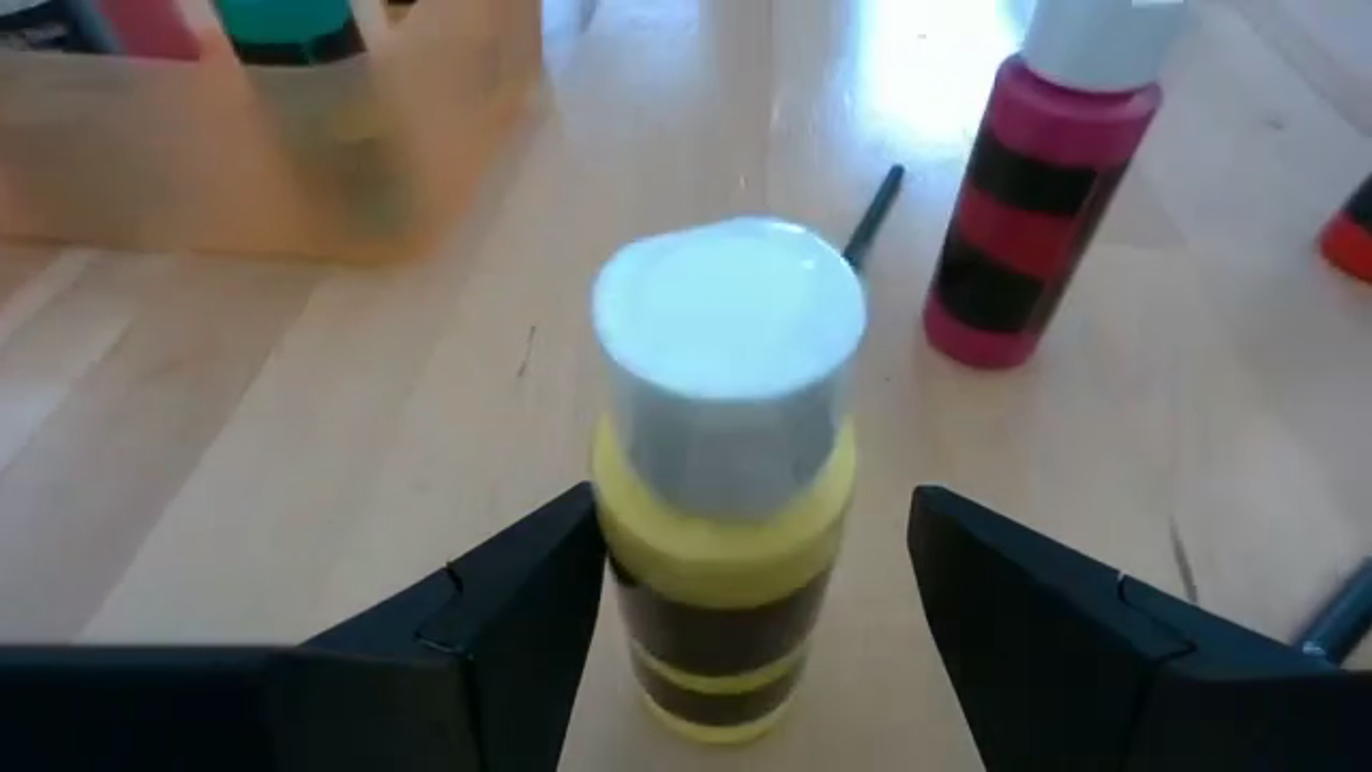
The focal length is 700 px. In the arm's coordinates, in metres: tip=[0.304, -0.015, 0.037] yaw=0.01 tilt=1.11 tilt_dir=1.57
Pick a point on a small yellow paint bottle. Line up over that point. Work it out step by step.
Small yellow paint bottle: at (725, 535)
Spot straight below the gripper: (756, 514)
Error right in the image ≈ -0.007 m
Error up in the image ≈ -0.019 m
Image right, in the arm's axes = (cos(yaw), sin(yaw)) = (cos(0.01), sin(0.01)) = (1.000, 0.010)
Image up, in the arm's axes = (-sin(yaw), cos(yaw)) = (-0.010, 1.000)
Move = error right · image right + error up · image up = -0.007 · (1.000, 0.010) + (-0.019) · (-0.010, 1.000) = (-0.007, -0.019) m
Goal = tip + move = (0.304, -0.015) + (-0.007, -0.019) = (0.297, -0.034) m
Length of the move = √((-0.007)² + (-0.019)²) = 0.02025 m
Already lined up (within 0.02 m)? 0.02025 ≥ 0.02, so no
